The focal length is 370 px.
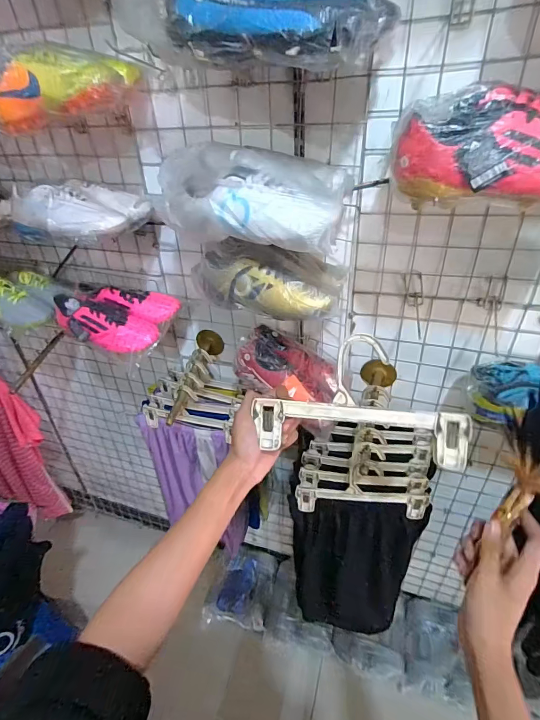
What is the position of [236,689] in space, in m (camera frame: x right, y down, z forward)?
(-0.106, 1.016, 1.214)

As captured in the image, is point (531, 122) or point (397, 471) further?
point (397, 471)

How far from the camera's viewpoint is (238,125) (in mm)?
621

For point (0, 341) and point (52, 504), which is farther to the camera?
point (52, 504)

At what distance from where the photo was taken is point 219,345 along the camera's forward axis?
929 millimetres

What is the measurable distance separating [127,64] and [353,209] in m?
0.44

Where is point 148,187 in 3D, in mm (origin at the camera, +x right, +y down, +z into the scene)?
(-248, -354, 726)

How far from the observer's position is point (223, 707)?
1195 mm

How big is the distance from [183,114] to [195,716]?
161.8 cm

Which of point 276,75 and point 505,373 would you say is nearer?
point 276,75

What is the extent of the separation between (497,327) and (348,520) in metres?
0.47

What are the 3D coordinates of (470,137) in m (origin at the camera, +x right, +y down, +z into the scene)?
(0.216, -0.241, 0.391)

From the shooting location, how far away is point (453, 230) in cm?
61.8

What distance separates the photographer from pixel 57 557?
158.5cm

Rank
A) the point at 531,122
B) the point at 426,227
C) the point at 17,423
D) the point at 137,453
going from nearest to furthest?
the point at 531,122
the point at 426,227
the point at 17,423
the point at 137,453

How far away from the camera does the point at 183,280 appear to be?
2.765 ft

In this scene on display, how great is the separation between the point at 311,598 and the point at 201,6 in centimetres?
106.6

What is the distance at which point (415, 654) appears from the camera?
46.70 inches

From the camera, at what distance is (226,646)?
1.27 metres

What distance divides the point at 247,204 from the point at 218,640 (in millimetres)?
1387

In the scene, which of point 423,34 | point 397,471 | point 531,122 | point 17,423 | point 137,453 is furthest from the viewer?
point 137,453

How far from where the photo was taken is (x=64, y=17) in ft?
1.93

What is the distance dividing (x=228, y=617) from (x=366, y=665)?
444mm
